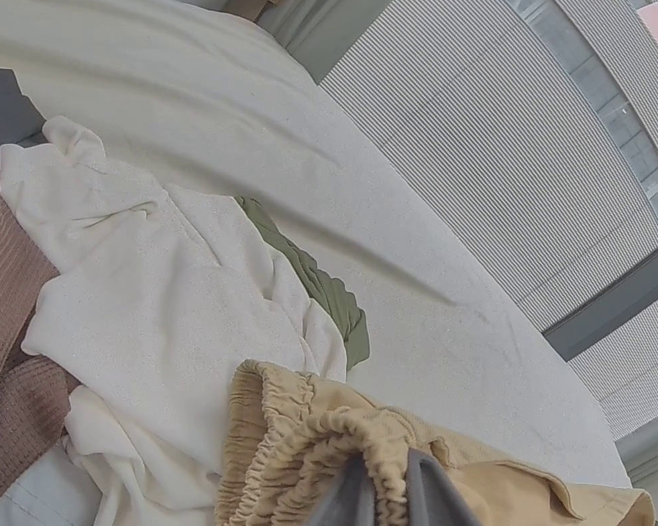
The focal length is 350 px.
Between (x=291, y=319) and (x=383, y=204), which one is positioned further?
(x=383, y=204)

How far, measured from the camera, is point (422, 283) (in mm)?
512

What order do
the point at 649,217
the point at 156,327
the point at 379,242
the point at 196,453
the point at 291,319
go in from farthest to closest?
1. the point at 649,217
2. the point at 379,242
3. the point at 291,319
4. the point at 156,327
5. the point at 196,453

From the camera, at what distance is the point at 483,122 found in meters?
1.008

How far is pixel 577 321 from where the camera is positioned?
3.793ft

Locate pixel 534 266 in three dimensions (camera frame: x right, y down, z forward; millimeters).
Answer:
(761, 9, 1147)

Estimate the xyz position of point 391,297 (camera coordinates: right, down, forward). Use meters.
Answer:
(0.077, 0.042, 0.421)

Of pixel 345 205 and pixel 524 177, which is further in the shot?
pixel 524 177

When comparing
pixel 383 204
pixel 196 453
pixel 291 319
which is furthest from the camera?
pixel 383 204

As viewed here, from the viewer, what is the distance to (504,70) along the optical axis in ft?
3.049

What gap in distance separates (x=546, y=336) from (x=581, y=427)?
586 millimetres

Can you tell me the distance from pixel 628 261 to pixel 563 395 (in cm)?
70.0

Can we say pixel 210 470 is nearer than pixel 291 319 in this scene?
Yes

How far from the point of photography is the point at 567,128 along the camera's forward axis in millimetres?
944

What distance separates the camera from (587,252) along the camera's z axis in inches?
42.42

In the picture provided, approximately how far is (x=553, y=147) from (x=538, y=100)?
0.543 ft

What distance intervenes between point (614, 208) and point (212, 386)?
1.396 metres

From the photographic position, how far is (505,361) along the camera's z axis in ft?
1.911

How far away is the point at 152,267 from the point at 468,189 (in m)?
1.114

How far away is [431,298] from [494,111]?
0.815 m

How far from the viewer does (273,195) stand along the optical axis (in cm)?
36.4

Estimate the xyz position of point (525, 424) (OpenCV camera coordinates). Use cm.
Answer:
(30.4, 25.8, 45.9)

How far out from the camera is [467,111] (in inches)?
39.59
